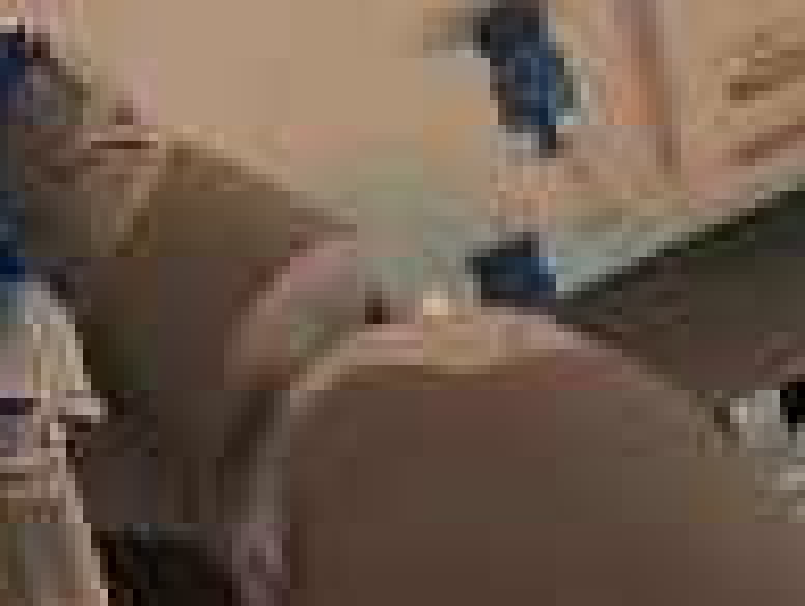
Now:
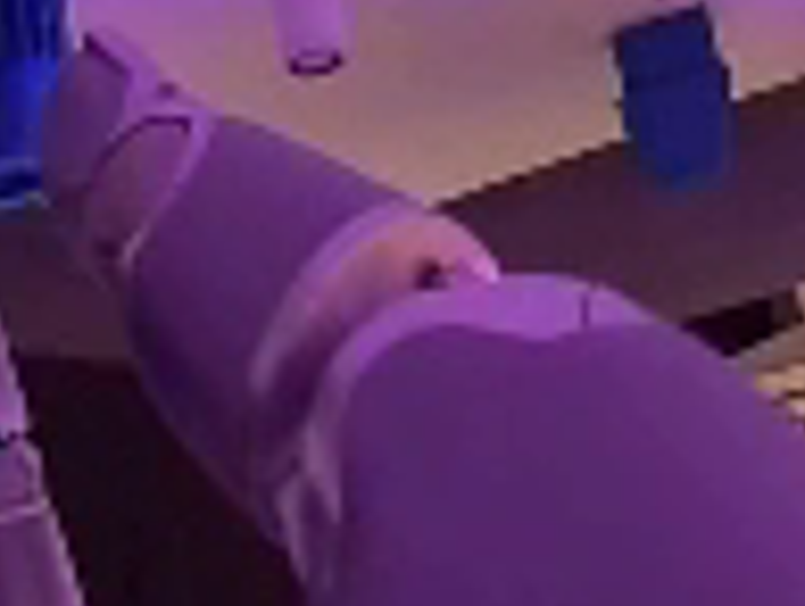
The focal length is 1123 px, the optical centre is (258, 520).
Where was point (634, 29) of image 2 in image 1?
[484, 255]
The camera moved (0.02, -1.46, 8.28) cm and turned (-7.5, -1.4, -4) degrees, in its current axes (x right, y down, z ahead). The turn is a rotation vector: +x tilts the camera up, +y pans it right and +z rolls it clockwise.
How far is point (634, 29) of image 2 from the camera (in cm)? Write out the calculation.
Match in image 1: (484, 255)
Lens distortion: too large to triangulate
Estimated depth ~ 18.7 cm
